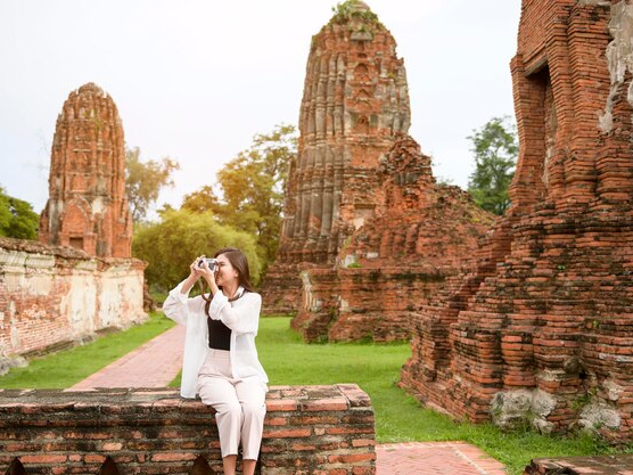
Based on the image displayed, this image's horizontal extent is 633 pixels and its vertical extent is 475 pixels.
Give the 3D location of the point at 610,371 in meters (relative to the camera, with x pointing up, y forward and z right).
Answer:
(-1.15, 5.51, 2.51)

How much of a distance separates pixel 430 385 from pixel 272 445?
453 cm

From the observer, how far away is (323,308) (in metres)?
17.6

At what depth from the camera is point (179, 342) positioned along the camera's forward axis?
1752 centimetres

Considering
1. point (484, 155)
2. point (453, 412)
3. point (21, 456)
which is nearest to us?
point (21, 456)

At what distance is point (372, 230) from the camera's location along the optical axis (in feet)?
54.7

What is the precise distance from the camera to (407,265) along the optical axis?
1536 cm

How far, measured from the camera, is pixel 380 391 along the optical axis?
347 inches

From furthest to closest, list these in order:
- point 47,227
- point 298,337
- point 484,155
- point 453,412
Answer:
point 484,155, point 47,227, point 298,337, point 453,412

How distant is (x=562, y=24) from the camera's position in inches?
290

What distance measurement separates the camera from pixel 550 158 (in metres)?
7.42

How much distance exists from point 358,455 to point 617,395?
2.80 metres

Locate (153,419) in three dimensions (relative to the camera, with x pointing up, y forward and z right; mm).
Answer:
(-1053, 3681, -944)

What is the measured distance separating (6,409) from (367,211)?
23.6 m

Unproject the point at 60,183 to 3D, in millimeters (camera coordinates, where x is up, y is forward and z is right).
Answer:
(2324, 27584, -11102)

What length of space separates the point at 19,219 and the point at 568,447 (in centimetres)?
3307

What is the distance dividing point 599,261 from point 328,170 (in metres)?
24.2

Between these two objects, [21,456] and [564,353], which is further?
[564,353]

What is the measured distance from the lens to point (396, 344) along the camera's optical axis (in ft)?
49.1

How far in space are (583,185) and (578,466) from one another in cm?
366

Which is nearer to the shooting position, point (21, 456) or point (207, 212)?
point (21, 456)

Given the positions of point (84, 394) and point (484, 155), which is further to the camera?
point (484, 155)

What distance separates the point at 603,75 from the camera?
23.5 feet
